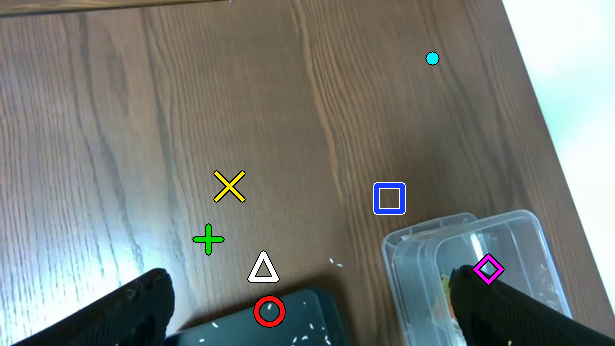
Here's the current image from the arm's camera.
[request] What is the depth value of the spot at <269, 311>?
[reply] It's 348 millimeters away.
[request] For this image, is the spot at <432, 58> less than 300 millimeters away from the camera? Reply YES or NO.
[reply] NO
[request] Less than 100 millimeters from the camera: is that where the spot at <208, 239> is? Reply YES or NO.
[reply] NO
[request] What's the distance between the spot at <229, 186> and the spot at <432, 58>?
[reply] Best guess: 345 millimeters.
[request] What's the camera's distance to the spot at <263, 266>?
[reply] I'd say 360 millimeters.
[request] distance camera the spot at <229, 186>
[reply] It's about 369 millimeters away.
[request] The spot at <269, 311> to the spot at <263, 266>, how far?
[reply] About 48 millimeters apart.
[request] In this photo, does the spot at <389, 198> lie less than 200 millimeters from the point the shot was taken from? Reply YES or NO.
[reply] NO
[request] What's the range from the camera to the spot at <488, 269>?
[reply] 390 millimeters or so.
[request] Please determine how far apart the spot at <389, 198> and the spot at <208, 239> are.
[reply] They're about 229 millimeters apart.
